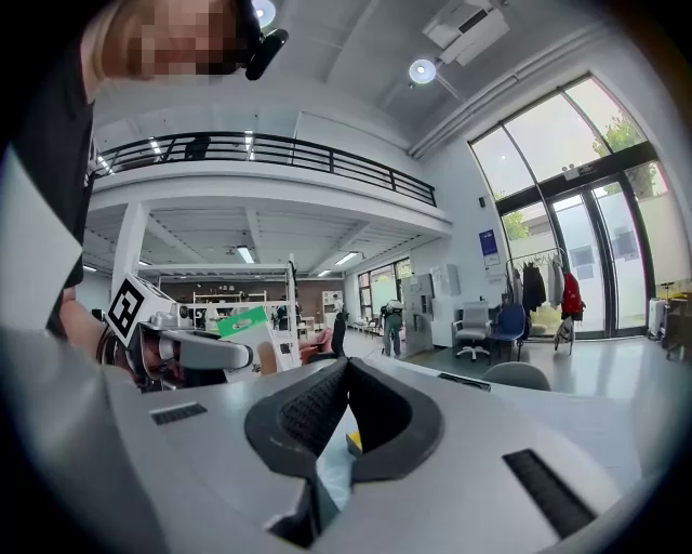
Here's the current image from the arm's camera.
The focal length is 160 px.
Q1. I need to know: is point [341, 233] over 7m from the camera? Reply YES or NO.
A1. NO.

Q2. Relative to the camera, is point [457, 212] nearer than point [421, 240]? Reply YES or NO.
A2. YES.

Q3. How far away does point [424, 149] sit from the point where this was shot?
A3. The camera is 3.37m from point [424, 149].

